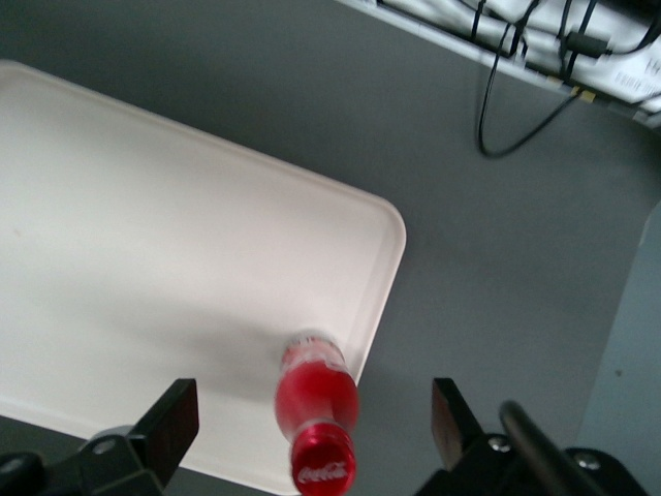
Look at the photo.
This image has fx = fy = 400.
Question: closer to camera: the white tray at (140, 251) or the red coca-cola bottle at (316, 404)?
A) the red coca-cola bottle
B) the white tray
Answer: A

